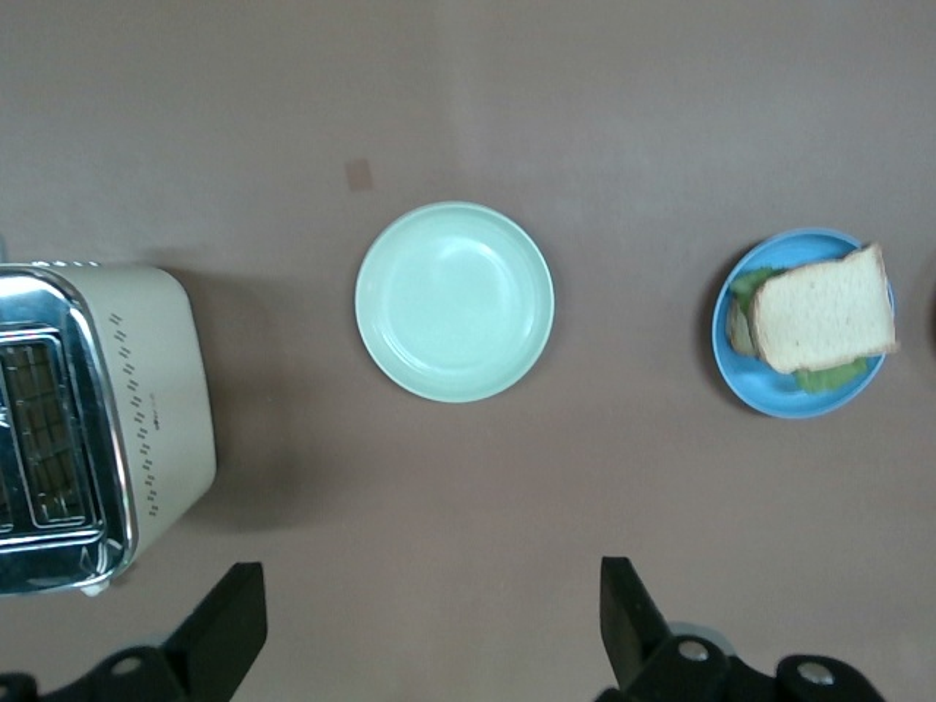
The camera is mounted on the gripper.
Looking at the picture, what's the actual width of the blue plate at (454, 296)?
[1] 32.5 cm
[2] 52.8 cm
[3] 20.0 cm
[3] 20.0 cm
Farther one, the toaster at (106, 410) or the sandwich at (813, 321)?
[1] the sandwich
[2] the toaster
[1] the sandwich
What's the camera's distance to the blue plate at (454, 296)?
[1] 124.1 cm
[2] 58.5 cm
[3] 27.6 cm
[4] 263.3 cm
[2] 58.5 cm
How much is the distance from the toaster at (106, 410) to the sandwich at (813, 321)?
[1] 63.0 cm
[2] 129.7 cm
[1] 63.0 cm
